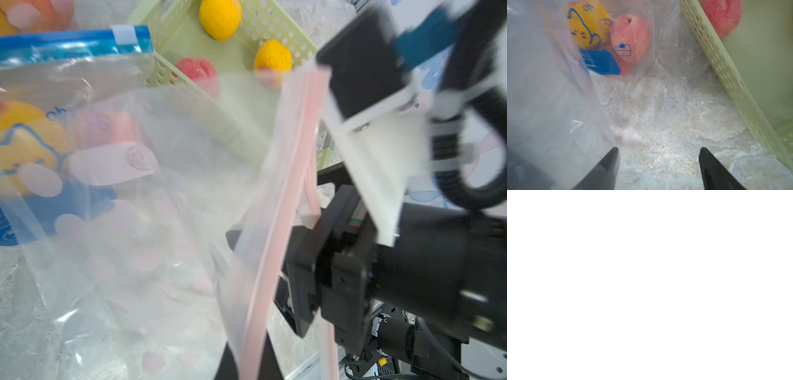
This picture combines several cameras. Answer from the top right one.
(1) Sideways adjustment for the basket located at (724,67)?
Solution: Maybe 8.9 centimeters right.
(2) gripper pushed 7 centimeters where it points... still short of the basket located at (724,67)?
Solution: Yep
